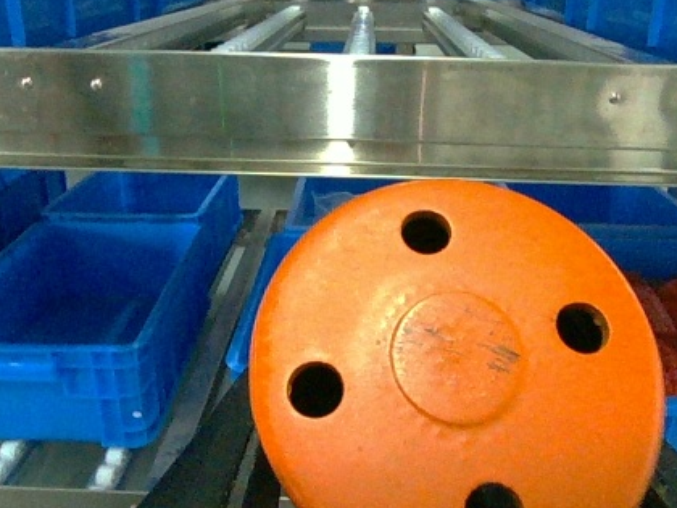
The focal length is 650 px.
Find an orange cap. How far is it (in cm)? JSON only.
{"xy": [456, 384], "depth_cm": 6.6}
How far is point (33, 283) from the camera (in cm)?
115.4
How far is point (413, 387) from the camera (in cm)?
6.6
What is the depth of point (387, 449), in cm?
6.6
